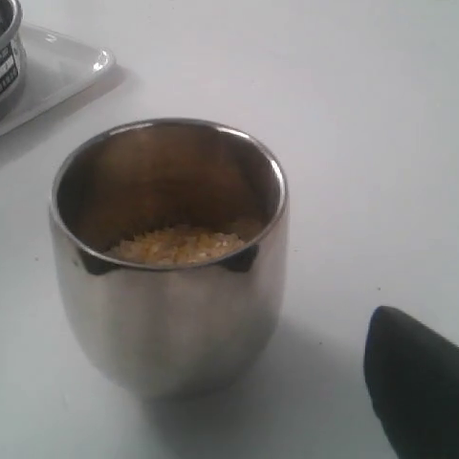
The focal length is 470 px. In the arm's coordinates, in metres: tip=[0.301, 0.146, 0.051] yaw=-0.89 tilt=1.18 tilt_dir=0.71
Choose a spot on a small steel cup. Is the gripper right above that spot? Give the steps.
Small steel cup: pixel (165, 330)
Going straight down, the gripper lands at: (181, 355)
Error right in the image ~ -0.003 m
Error up in the image ~ 0.004 m
Image right, in the arm's axes = (cos(yaw), sin(yaw)) = (cos(-0.89), sin(-0.89)) = (0.629, -0.777)
Image up, in the arm's axes = (-sin(yaw), cos(yaw)) = (0.777, 0.629)
Move = error right * image right + error up * image up = -0.003 * (0.629, -0.777) + 0.004 * (0.777, 0.629) = (0.001, 0.005) m
New position = tip + move = (0.301, 0.146) + (0.001, 0.005) = (0.302, 0.151) m
Distance to move = sqrt(0.001**2 + 0.005**2) = 0.005 m
Lined up (within 0.02 m)? 0.005 < 0.02, so yes
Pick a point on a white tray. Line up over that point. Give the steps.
White tray: pixel (63, 66)
Going straight down, the gripper lands at: (181, 355)
Error right in the image ~ -0.094 m
Error up in the image ~ 0.284 m
Image right, in the arm's axes = (cos(yaw), sin(yaw)) = (cos(-0.89), sin(-0.89)) = (0.629, -0.777)
Image up, in the arm's axes = (-sin(yaw), cos(yaw)) = (0.777, 0.629)
Move = error right * image right + error up * image up = -0.094 * (0.629, -0.777) + 0.284 * (0.777, 0.629) = (0.162, 0.252) m
New position = tip + move = (0.301, 0.146) + (0.162, 0.252) = (0.463, 0.398) m
Distance to move = sqrt(0.162**2 + 0.252**2) = 0.300 m
Lined up before moving (within 0.02 m)? 0.300 >= 0.02, so no
